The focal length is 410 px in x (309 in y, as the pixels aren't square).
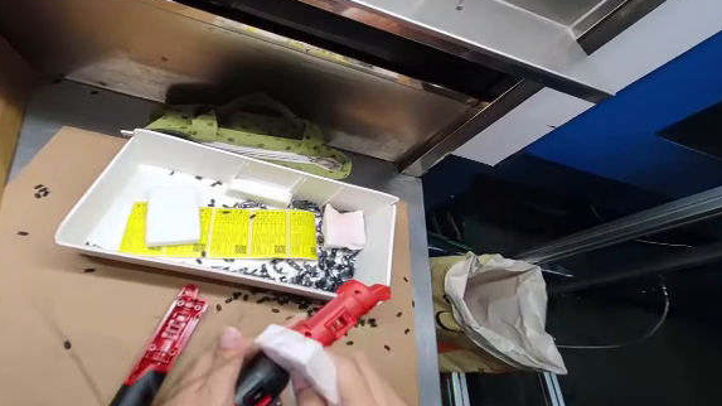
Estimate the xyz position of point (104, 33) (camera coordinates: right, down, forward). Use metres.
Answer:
(-0.346, -0.297, 0.496)

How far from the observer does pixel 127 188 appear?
1.771ft

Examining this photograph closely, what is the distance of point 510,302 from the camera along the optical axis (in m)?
1.158

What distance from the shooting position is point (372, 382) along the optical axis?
0.963 ft

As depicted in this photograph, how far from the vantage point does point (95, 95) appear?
61.2cm

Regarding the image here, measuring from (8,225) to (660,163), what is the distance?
3.493ft

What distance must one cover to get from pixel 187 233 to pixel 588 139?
68.2 cm

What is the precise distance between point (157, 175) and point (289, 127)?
0.681ft

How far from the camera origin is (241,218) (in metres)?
0.587

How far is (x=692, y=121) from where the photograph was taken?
2.321 ft

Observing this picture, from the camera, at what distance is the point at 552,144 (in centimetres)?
74.0

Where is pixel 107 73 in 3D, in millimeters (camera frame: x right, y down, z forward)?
(-385, -255, 574)

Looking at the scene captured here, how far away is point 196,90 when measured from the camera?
62.0 cm

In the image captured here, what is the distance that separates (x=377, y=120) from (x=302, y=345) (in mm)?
512

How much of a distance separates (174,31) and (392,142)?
0.420 m

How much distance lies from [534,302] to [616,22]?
87.1 cm

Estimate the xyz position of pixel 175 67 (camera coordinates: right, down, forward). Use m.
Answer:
(-0.278, -0.263, 0.566)

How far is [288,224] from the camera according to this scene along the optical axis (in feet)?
1.962
